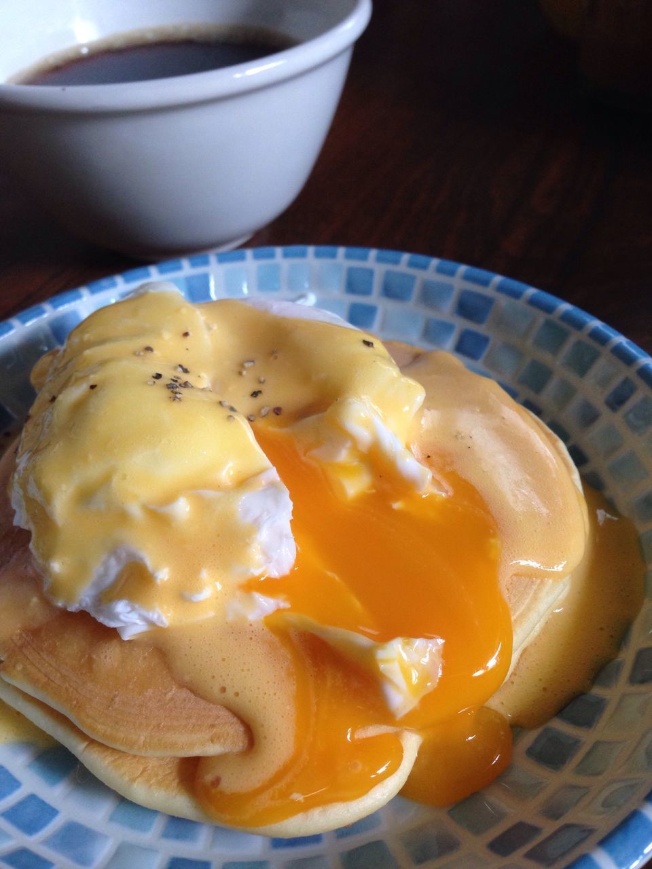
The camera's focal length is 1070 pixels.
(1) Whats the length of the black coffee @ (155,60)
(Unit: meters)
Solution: About 0.088 meters.
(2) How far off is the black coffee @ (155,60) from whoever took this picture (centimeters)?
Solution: About 34.5 centimeters.
